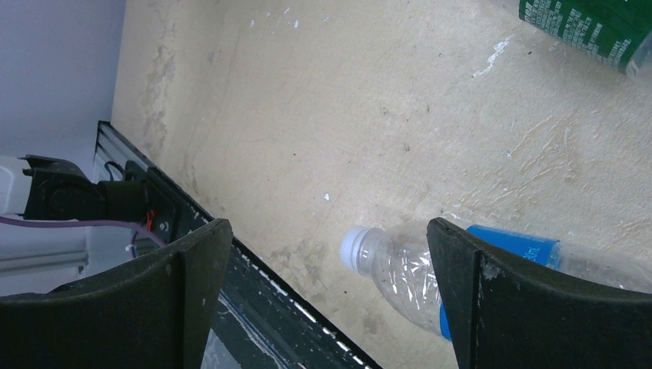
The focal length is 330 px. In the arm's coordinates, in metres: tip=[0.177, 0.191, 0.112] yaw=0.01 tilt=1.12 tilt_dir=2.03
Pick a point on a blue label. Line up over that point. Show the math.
Blue label: pixel (533, 247)
Spot straight below the gripper: (430, 217)
Offset right in the picture ≈ 0.069 m
Offset up in the picture ≈ -0.012 m
Picture right, in the arm's axes = (cos(yaw), sin(yaw)) = (cos(0.01), sin(0.01)) = (1.000, 0.010)
Picture up, in the arm's axes = (-sin(yaw), cos(yaw)) = (-0.010, 1.000)
Move = offset right * picture right + offset up * picture up = 0.069 * (1.000, 0.010) + (-0.012) * (-0.010, 1.000) = (0.069, -0.011) m
New position = tip + move = (0.177, 0.191) + (0.069, -0.011) = (0.246, 0.180) m
Distance to move = sqrt(0.069^2 + (-0.011)^2) = 0.070 m
Lined up to begin with (within 0.02 m)? 0.070 >= 0.02, so no
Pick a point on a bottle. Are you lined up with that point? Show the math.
Bottle: pixel (603, 27)
Spot straight below the gripper: (430, 217)
Offset right in the picture ≈ 0.097 m
Offset up in the picture ≈ 0.077 m
Picture right, in the arm's axes = (cos(yaw), sin(yaw)) = (cos(0.01), sin(0.01)) = (1.000, 0.010)
Picture up, in the arm's axes = (-sin(yaw), cos(yaw)) = (-0.010, 1.000)
Move = offset right * picture right + offset up * picture up = 0.097 * (1.000, 0.010) + 0.077 * (-0.010, 1.000) = (0.096, 0.078) m
New position = tip + move = (0.177, 0.191) + (0.096, 0.078) = (0.273, 0.269) m
Distance to move = sqrt(0.096^2 + 0.078^2) = 0.124 m
Lined up (within 0.02 m)? 0.124 >= 0.02, so no
